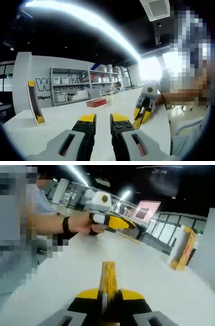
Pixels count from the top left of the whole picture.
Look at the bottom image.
> Given the spot at [80, 282] and the spot at [180, 222], return the one closer to the camera.
Pretty sure it's the spot at [80, 282].
> Given the spot at [65, 257] and the spot at [179, 279], return the one closer to the camera.
Pretty sure it's the spot at [65, 257].
> Given the spot at [119, 273] and the spot at [177, 266], return the one closer to the camera.
Pretty sure it's the spot at [119, 273].
> What's the length of the vector from the spot at [179, 279] to the spot at [146, 266]?
Best guess: 167 millimetres.
> Estimate the camera's range to the spot at [146, 266].
It's roughly 286 millimetres from the lens.
> Could you tell me how far apart the spot at [177, 266] and the spot at [65, 257] really are?
It's about 502 millimetres.
